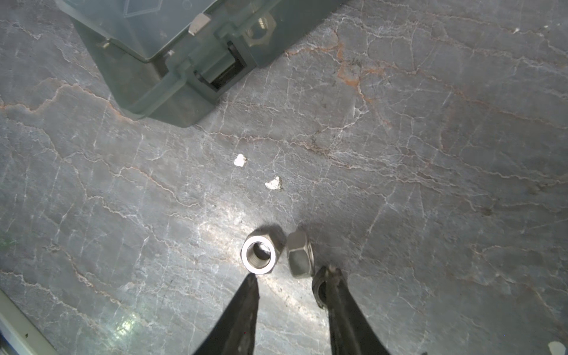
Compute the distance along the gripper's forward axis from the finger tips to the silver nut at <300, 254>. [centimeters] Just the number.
2.0

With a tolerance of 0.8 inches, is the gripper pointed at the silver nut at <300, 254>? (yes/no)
yes

